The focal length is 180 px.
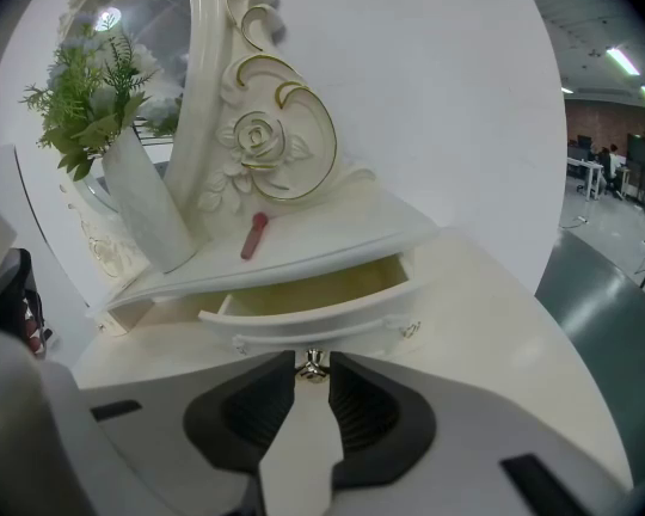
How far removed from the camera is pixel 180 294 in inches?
5.83

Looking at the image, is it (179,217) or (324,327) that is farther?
(179,217)

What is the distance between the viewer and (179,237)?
193 mm

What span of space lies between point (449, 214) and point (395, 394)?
293 mm

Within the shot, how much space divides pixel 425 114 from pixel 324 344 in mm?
290

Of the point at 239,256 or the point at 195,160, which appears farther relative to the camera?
the point at 195,160

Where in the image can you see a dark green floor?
[601, 324]

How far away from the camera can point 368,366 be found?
0.084 meters

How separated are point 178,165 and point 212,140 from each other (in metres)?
0.057

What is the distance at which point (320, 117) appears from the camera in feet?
0.545

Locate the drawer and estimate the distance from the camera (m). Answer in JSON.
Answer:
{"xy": [332, 324], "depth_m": 0.108}

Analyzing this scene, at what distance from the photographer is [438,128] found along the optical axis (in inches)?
7.60

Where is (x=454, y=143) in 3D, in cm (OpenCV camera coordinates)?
(18.7, -16.0, 20.1)

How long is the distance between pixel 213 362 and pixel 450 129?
17.32 inches

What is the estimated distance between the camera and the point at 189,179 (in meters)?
0.194

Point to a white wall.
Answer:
[441,60]

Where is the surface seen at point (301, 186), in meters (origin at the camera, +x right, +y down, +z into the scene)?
(-0.025, -0.086, 0.209)

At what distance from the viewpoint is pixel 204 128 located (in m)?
0.164

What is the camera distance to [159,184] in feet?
0.543

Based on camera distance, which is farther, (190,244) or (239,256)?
(190,244)
